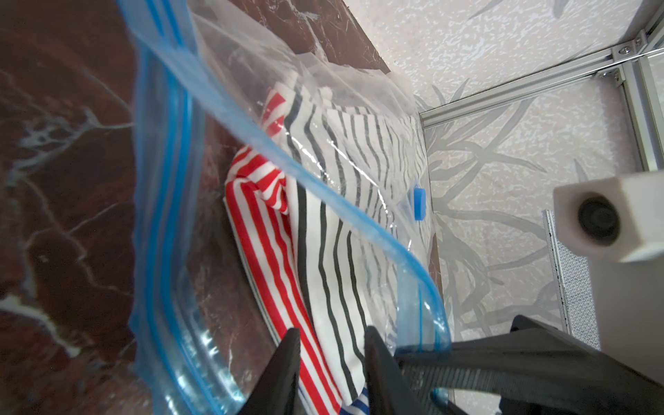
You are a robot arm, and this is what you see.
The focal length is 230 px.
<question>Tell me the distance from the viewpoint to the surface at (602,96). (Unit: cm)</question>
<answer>46.3 cm</answer>
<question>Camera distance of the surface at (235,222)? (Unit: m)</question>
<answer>0.120 m</answer>
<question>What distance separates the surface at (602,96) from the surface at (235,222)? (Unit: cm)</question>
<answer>71.8 cm</answer>
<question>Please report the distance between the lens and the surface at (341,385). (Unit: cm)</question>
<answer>16.0 cm</answer>
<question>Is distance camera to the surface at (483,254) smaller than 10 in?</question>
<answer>no</answer>
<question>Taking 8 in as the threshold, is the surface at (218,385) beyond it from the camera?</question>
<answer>no</answer>
